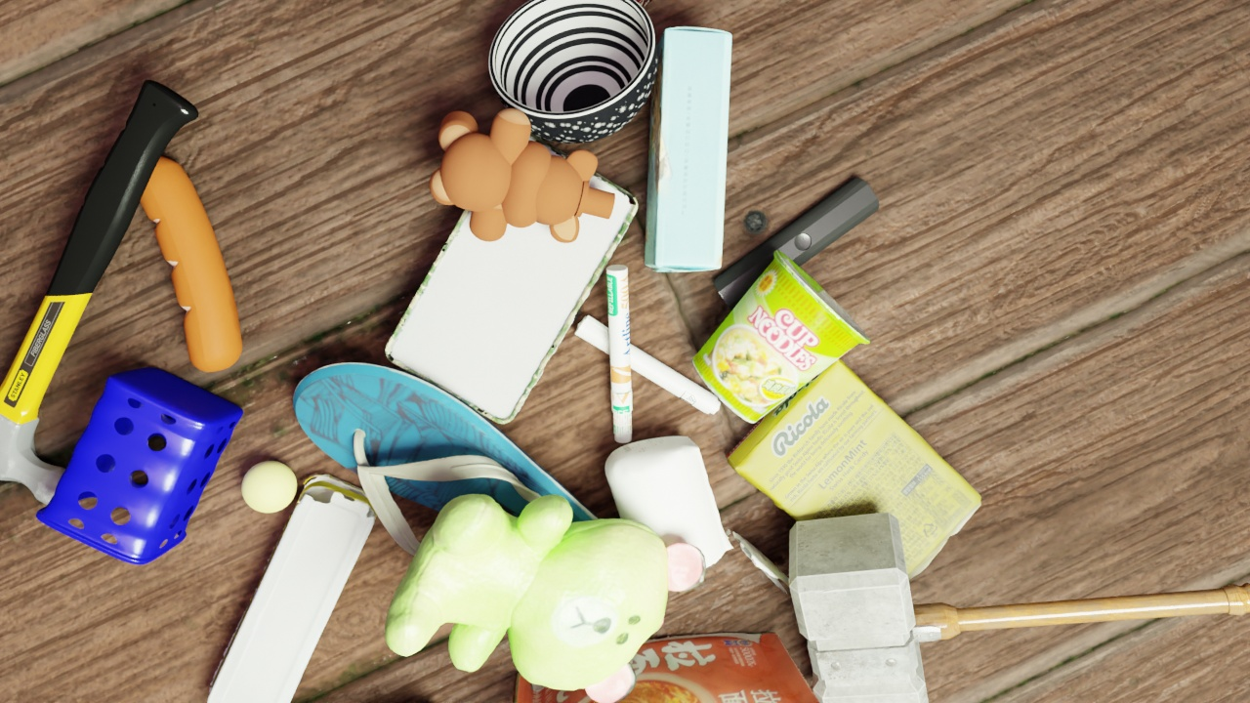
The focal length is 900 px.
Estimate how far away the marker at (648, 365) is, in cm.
71.8
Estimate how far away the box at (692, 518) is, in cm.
70.7
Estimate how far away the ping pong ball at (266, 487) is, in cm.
69.3
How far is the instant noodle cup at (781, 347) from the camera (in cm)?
68.6
